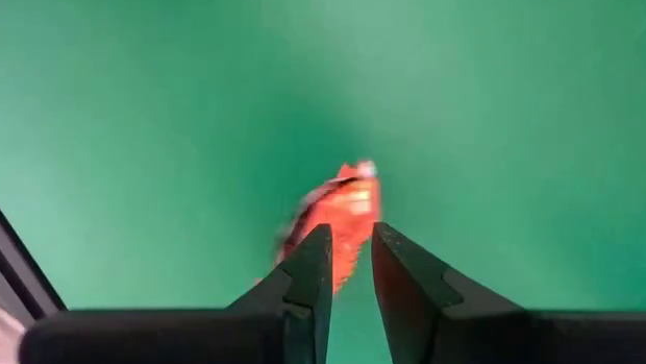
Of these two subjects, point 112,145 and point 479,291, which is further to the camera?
point 112,145

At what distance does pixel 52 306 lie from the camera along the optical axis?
0.525 ft

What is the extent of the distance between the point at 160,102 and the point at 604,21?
186 millimetres

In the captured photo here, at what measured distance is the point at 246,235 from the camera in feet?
0.505

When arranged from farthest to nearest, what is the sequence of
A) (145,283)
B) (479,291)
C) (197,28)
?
1. (145,283)
2. (197,28)
3. (479,291)

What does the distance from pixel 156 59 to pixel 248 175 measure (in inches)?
2.38

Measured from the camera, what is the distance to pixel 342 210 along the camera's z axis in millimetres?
140

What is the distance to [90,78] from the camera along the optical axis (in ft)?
0.459

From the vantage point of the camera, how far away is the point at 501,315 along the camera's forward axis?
45 millimetres

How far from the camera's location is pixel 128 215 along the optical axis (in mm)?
152

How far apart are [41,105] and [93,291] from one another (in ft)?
0.283

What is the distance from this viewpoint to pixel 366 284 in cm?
15.9

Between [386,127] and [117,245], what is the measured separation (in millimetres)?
132

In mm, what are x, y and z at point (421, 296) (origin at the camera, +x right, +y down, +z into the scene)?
(20, 23, 68)

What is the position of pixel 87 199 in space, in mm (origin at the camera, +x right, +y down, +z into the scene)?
(-105, 8, 150)

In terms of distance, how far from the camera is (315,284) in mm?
65

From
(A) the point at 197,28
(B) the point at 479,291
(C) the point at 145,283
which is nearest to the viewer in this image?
(B) the point at 479,291

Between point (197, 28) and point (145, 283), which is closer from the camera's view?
point (197, 28)

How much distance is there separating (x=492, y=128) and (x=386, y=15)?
65mm

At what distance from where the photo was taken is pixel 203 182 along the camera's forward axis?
149 mm

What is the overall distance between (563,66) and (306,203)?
0.122m

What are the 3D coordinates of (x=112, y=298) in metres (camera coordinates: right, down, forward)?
(-0.100, 0.055, 0.160)
